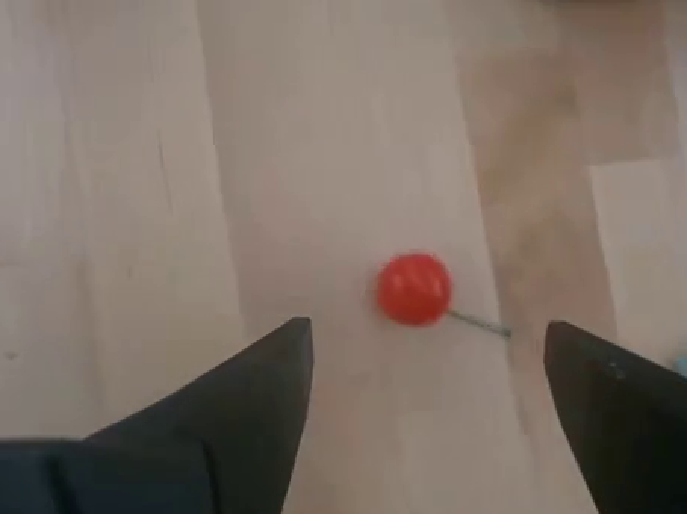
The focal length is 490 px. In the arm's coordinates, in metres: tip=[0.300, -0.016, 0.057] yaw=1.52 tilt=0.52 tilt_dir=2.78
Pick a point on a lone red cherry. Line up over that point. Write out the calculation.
Lone red cherry: pixel (415, 291)
Where the gripper would land: (379, 346)
Offset right in the image ≈ 0.010 m
Offset up in the image ≈ 0.020 m
Image right, in the arm's axes = (cos(yaw), sin(yaw)) = (cos(1.52), sin(1.52)) = (0.051, 0.999)
Image up, in the arm's axes = (-sin(yaw), cos(yaw)) = (-0.999, 0.051)
Move = offset right × image right + offset up × image up = 0.010 × (0.051, 0.999) + 0.020 × (-0.999, 0.051) = (-0.019, 0.011) m
New position = tip + move = (0.300, -0.016) + (-0.019, 0.011) = (0.281, -0.005) m
Distance to move = √((-0.019)² + 0.011²) = 0.022 m
Lined up before the move (within 0.02 m)? 0.022 ≥ 0.02, so no
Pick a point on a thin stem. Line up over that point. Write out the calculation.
Thin stem: pixel (483, 324)
Where the gripper would land: (379, 346)
Offset right in the image ≈ 0.039 m
Offset up in the image ≈ 0.008 m
Image right, in the arm's axes = (cos(yaw), sin(yaw)) = (cos(1.52), sin(1.52)) = (0.051, 0.999)
Image up, in the arm's axes = (-sin(yaw), cos(yaw)) = (-0.999, 0.051)
Move = offset right × image right + offset up × image up = 0.039 × (0.051, 0.999) + 0.008 × (-0.999, 0.051) = (-0.006, 0.039) m
New position = tip + move = (0.300, -0.016) + (-0.006, 0.039) = (0.294, 0.023) m
Distance to move = √((-0.006)² + 0.039²) = 0.039 m
Lined up before the move (within 0.02 m)? 0.039 ≥ 0.02, so no
